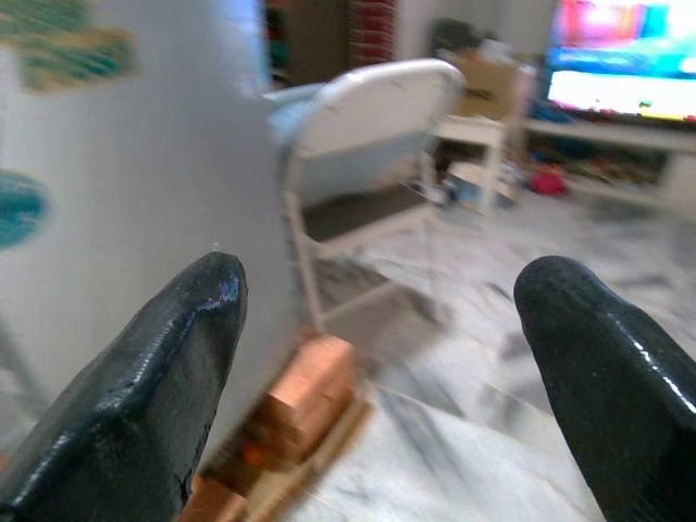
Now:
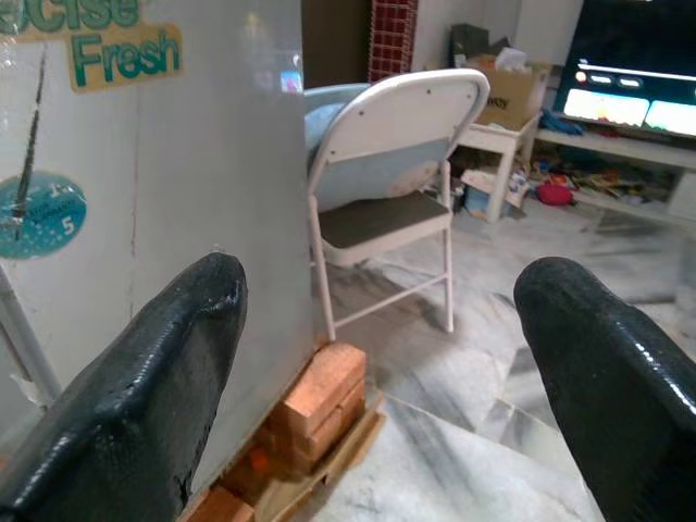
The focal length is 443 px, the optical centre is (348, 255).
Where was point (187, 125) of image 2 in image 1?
[146, 124]
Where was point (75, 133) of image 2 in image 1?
[31, 133]
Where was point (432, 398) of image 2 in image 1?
[422, 387]
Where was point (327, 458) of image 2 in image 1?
[317, 447]
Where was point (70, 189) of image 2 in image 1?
[30, 185]
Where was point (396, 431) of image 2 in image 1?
[385, 419]
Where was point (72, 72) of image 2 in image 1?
[24, 76]
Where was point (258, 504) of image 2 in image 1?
[249, 494]
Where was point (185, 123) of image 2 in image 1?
[144, 122]
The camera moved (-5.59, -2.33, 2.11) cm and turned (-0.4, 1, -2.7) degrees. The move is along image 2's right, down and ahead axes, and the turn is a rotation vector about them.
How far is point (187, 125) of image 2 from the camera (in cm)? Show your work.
In image 1: (146, 124)
Lens distortion: small
With the camera's turn undone = (146, 124) rotated by (0.4, -1, 2.7) degrees = (143, 110)
Disparity in x = 143 - 187 = -44 px
Pixels from centre = 143 - 348 = -205 px
Depth = (focal length * move right - pixels from centre * move ahead) / disparity = (443 * (-5.59) - (-205) * 2.11) / (-44) = (-2476.37 - (-432.55)) / (-44) = -2043.82 / (-44) = 46.5 cm
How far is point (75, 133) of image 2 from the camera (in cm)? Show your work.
In image 1: (31, 133)
Lens distortion: small
With the camera's turn undone = (31, 133) rotated by (0.4, -1, 2.7) degrees = (25, 113)
Disparity in x = 25 - 75 = -50 px
Pixels from centre = 25 - 348 = -323 px
Depth = (focal length * move right - pixels from centre * move ahead) / disparity = (443 * (-5.59) - (-323) * 2.11) / (-50) = (-2476.37 - (-681.53)) / (-50) = -1794.84 / (-50) = 35.9 cm
